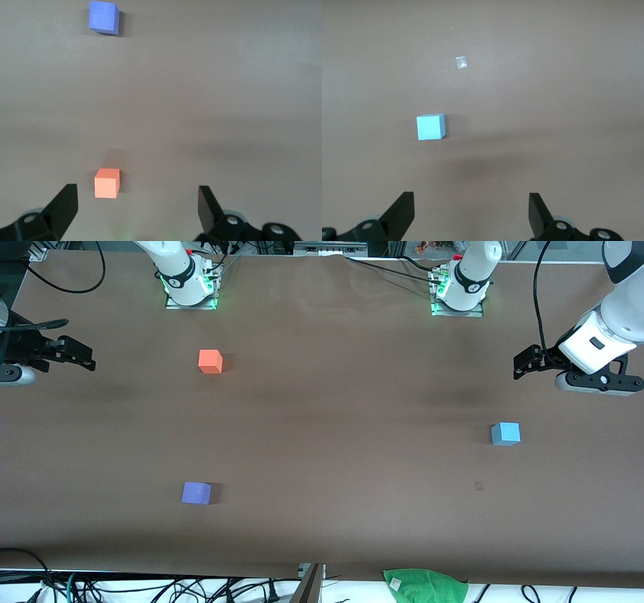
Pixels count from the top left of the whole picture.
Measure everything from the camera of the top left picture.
> wrist view, how much up or down to line the jaws with the purple block located at (103, 17)? Round it.
up 10 inches
> Is the purple block located at (103, 17) to the gripper's left or to its right?
left
> What distance separates the purple block located at (103, 17) from the camera? Round it.
19 inches
